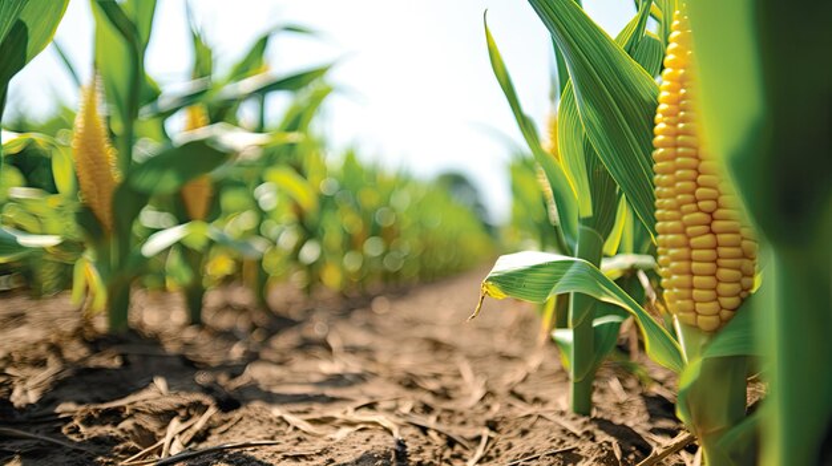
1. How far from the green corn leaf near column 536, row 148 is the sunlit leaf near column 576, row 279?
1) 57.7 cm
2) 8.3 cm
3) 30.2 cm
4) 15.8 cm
4
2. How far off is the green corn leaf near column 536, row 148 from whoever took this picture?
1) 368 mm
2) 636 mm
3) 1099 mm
2
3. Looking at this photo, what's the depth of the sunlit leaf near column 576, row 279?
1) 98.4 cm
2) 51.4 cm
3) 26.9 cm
2
